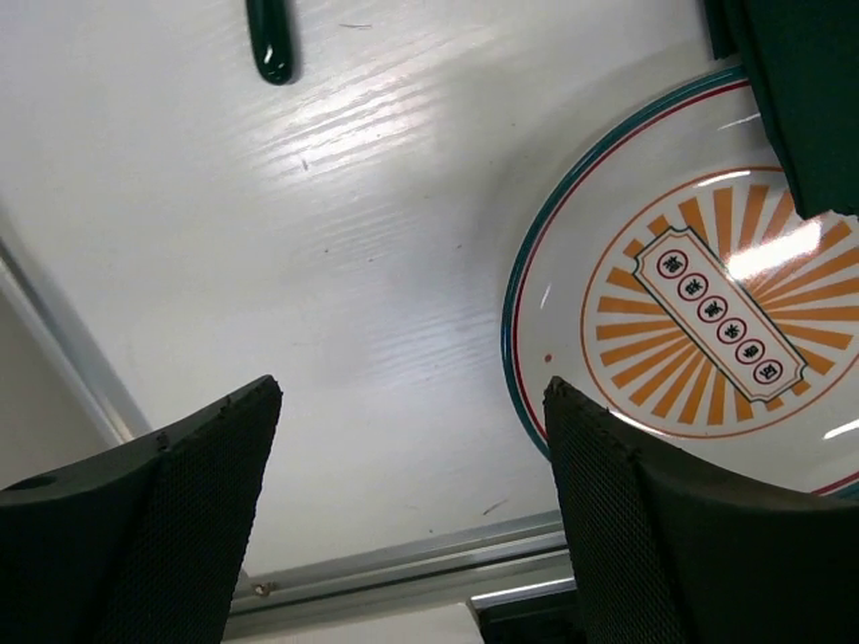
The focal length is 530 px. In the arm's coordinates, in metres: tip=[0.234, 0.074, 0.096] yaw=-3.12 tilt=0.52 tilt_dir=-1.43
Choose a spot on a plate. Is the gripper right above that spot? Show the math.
Plate: at (673, 287)
Spot straight below the gripper: (431, 290)
Offset right in the image ≈ 0.103 m
Offset up in the image ≈ 0.005 m
Image right, in the arm's axes = (cos(yaw), sin(yaw)) = (cos(-3.12), sin(-3.12)) = (-1.000, -0.022)
Image up, in the arm's axes = (-sin(yaw), cos(yaw)) = (0.022, -1.000)
Move = offset right * image right + offset up * image up = 0.103 * (-1.000, -0.022) + 0.005 * (0.022, -1.000) = (-0.103, -0.007) m
Target = tip + move = (0.234, 0.074) + (-0.103, -0.007) = (0.131, 0.067) m
Distance to move = sqrt((-0.103)^2 + (-0.007)^2) = 0.103 m
Lined up (within 0.02 m)? 0.103 >= 0.02, so no
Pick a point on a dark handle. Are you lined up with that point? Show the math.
Dark handle: at (273, 23)
Spot straight below the gripper: (431, 290)
Offset right in the image ≈ -0.058 m
Offset up in the image ≈ 0.104 m
Image right, in the arm's axes = (cos(yaw), sin(yaw)) = (cos(-3.12), sin(-3.12)) = (-1.000, -0.022)
Image up, in the arm's axes = (-sin(yaw), cos(yaw)) = (0.022, -1.000)
Move = offset right * image right + offset up * image up = -0.058 * (-1.000, -0.022) + 0.104 * (0.022, -1.000) = (0.060, -0.103) m
Target = tip + move = (0.234, 0.074) + (0.060, -0.103) = (0.294, -0.029) m
Distance to move = sqrt(0.060^2 + (-0.103)^2) = 0.119 m
Lined up (within 0.02 m)? 0.119 >= 0.02, so no
